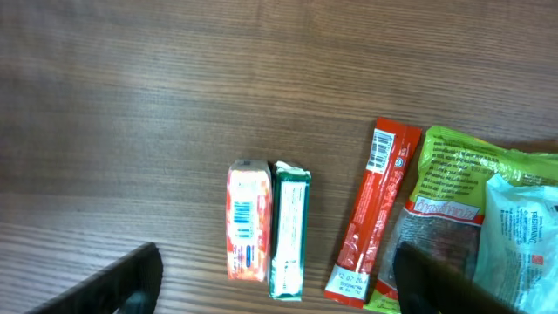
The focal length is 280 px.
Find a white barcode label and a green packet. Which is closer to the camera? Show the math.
White barcode label: at (382, 140), depth ~ 22.0 cm
Green packet: at (291, 180), depth ~ 19.5 cm
Compare the depths: 19.5 < 22.0
Answer: green packet
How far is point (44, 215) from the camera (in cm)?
23.1
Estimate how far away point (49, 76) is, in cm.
21.8
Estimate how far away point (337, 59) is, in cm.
22.0
